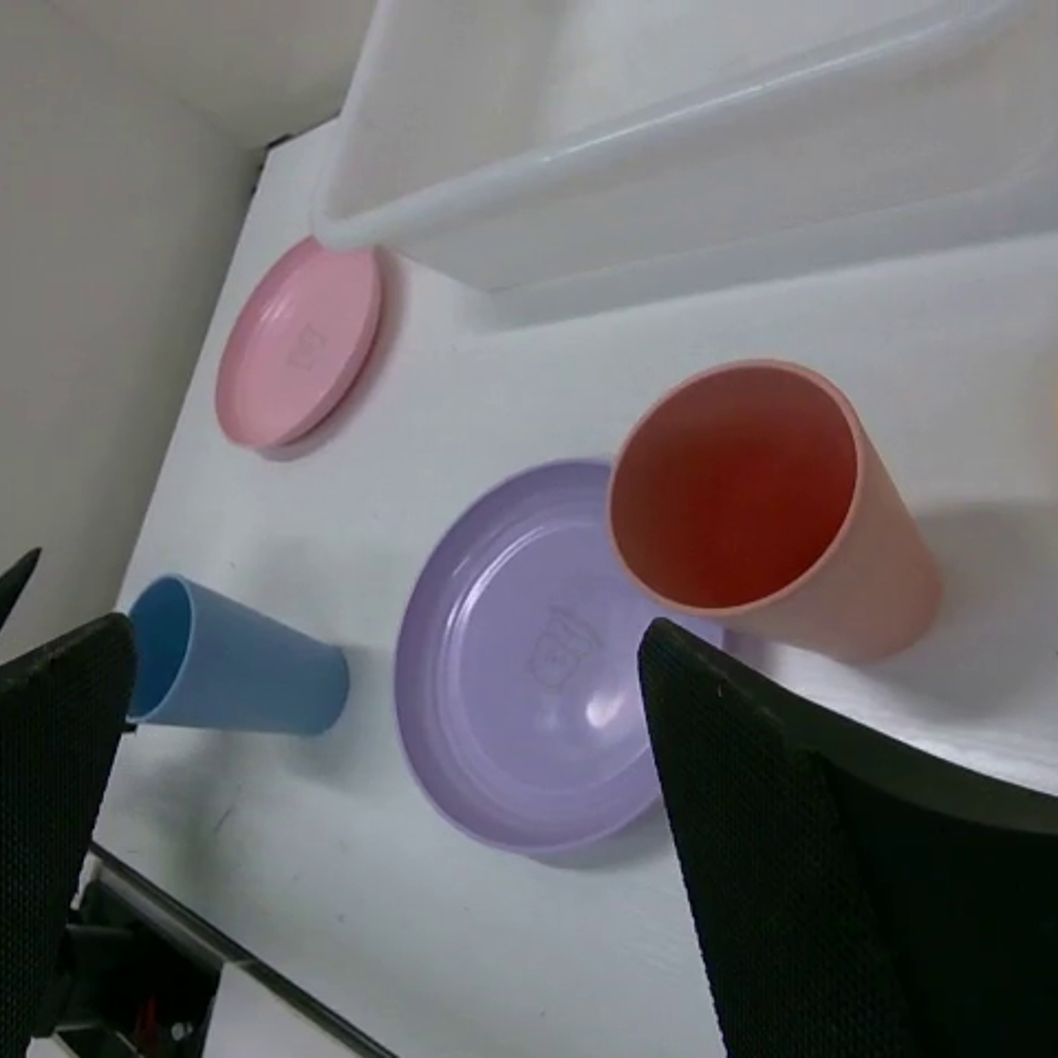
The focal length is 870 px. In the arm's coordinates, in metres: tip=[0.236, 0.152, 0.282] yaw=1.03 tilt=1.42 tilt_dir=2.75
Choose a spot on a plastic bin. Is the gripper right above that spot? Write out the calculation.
Plastic bin: pixel (671, 111)
Spot straight below the gripper: (909, 823)
Error right in the picture ≈ 0.016 m, after correcting for the viewing angle (in raw pixels, the point is left of the landing spot)
Error up in the picture ≈ 0.258 m
Picture right, in the arm's axes = (cos(yaw), sin(yaw)) = (cos(1.03), sin(1.03)) = (0.515, 0.857)
Picture up, in the arm's axes = (-sin(yaw), cos(yaw)) = (-0.857, 0.515)
Move = error right × picture right + error up × picture up = 0.016 × (0.515, 0.857) + 0.258 × (-0.857, 0.515) = (-0.213, 0.147) m
Goal = tip + move = (0.236, 0.152) + (-0.213, 0.147) = (0.023, 0.299) m
Distance to move = √((-0.213)² + 0.147²) = 0.259 m
Lined up (within 0.02 m)? 0.259 ≥ 0.02, so no
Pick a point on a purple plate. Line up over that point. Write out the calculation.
Purple plate: pixel (523, 732)
Spot straight below the gripper: (909, 823)
Error right in the picture ≈ -0.171 m
Error up in the picture ≈ 0.063 m
Picture right, in the arm's axes = (cos(yaw), sin(yaw)) = (cos(1.03), sin(1.03)) = (0.515, 0.857)
Picture up, in the arm's axes = (-sin(yaw), cos(yaw)) = (-0.857, 0.515)
Move = error right × picture right + error up × picture up = -0.171 × (0.515, 0.857) + 0.063 × (-0.857, 0.515) = (-0.142, -0.114) m
Goal = tip + move = (0.236, 0.152) + (-0.142, -0.114) = (0.094, 0.038) m
Distance to move = √((-0.142)² + (-0.114)²) = 0.182 m
Lined up already (within 0.02 m)? 0.182 ≥ 0.02, so no
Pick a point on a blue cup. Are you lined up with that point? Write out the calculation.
Blue cup: pixel (225, 666)
Spot straight below the gripper: (909, 823)
Error right in the picture ≈ -0.296 m
Error up in the picture ≈ 0.103 m
Picture right, in the arm's axes = (cos(yaw), sin(yaw)) = (cos(1.03), sin(1.03)) = (0.515, 0.857)
Picture up, in the arm's axes = (-sin(yaw), cos(yaw)) = (-0.857, 0.515)
Move = error right × picture right + error up × picture up = -0.296 × (0.515, 0.857) + 0.103 × (-0.857, 0.515) = (-0.241, -0.201) m
Goal = tip + move = (0.236, 0.152) + (-0.241, -0.201) = (-0.005, -0.049) m
Distance to move = √((-0.241)² + (-0.201)²) = 0.314 m
Lined up (within 0.02 m)? 0.314 ≥ 0.02, so no
